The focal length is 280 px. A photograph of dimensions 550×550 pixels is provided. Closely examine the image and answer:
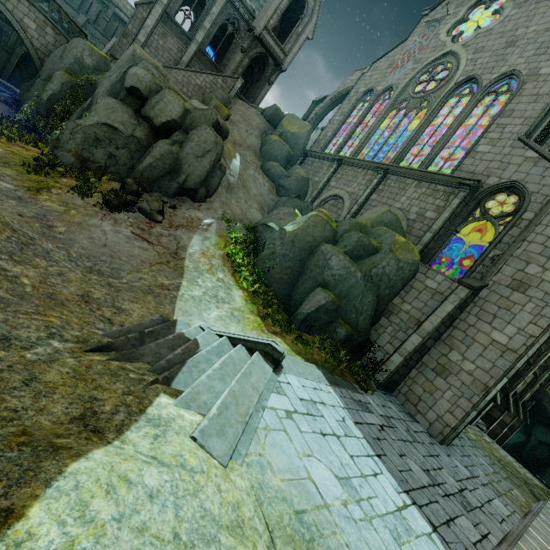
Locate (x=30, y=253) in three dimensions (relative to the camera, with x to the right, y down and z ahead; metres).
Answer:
(-5.86, -0.50, 6.59)

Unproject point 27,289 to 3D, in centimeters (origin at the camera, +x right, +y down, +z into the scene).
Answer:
(-499, 29, 554)

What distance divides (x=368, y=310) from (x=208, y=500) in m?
10.7

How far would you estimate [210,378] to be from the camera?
17.1 feet

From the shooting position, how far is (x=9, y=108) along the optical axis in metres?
19.5

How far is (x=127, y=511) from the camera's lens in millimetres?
2100

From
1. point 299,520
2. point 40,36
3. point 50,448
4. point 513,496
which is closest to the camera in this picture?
point 50,448

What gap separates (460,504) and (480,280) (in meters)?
8.68

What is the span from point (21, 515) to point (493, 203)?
19.9 metres

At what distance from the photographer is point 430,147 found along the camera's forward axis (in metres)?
30.6

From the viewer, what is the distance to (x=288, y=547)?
321 centimetres

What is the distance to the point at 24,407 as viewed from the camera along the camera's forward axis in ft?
9.67

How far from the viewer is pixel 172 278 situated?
10.3m

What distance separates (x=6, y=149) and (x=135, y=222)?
642 cm

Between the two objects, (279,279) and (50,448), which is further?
(279,279)

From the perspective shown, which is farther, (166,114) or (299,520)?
(166,114)

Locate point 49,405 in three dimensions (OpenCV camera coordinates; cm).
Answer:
(-258, 149, 314)

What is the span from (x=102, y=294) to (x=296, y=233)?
969cm

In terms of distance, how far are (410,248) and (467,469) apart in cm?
883

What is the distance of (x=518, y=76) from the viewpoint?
49.1 feet

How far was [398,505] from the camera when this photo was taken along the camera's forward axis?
5371 millimetres

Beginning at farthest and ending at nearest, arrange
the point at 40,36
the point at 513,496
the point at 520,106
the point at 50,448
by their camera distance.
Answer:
1. the point at 40,36
2. the point at 520,106
3. the point at 513,496
4. the point at 50,448
